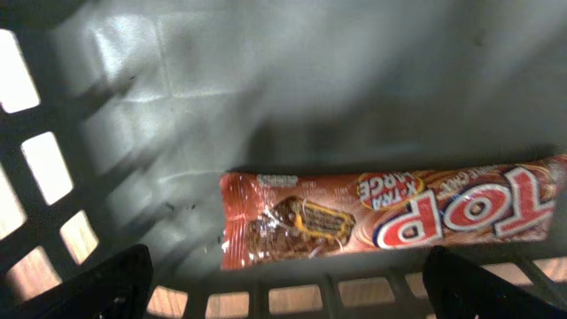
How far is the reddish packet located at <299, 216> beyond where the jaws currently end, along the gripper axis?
1.5 in
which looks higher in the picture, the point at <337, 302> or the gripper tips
the gripper tips
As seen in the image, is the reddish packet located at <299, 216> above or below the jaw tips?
above
